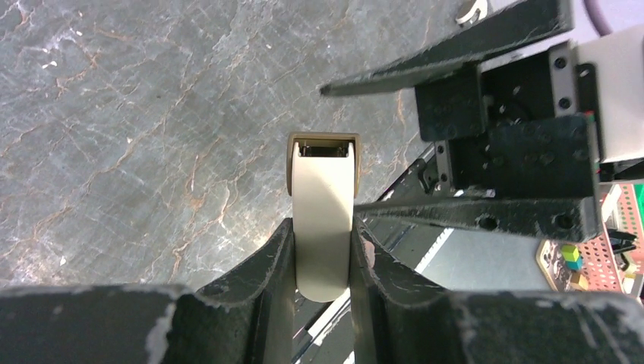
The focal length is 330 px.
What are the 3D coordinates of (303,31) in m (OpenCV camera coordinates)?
(-0.027, -0.173, 0.373)

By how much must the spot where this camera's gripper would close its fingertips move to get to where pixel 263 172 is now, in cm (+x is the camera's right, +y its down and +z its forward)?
(-6.4, -2.9, 19.3)

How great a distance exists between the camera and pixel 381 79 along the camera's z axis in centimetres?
17.6

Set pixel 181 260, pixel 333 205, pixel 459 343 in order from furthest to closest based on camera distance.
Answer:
pixel 181 260 > pixel 333 205 > pixel 459 343

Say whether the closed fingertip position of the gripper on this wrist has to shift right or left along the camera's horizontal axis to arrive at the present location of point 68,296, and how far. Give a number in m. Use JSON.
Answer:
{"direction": "left", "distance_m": 0.025}

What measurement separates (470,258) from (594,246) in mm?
361

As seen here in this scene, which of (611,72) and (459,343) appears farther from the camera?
(611,72)

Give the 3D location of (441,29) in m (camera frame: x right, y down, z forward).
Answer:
(0.180, -0.241, 0.514)

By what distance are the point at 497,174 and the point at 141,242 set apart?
0.909 feet

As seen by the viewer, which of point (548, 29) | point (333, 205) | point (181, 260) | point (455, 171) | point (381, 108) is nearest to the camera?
point (333, 205)

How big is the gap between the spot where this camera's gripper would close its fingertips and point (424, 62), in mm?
99

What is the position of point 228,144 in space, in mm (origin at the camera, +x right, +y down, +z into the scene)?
(-97, -38, 322)

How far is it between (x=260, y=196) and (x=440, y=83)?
208 mm

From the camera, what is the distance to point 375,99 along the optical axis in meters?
0.431

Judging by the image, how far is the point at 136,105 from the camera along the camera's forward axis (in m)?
0.278

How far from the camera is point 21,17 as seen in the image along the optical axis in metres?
0.240

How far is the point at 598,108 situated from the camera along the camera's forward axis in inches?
6.19

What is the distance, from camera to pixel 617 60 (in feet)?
0.497

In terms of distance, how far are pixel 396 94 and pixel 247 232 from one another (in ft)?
0.898

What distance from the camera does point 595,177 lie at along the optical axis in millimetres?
151

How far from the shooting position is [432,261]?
481mm

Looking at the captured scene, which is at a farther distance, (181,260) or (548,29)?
(181,260)

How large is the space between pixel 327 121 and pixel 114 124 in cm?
21.4

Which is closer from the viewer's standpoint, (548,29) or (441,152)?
(548,29)

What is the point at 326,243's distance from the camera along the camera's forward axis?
4.85 inches

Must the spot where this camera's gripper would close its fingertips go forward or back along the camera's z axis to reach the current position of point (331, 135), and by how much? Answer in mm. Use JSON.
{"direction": "back", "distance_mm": 27}

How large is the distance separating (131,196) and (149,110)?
0.249 feet
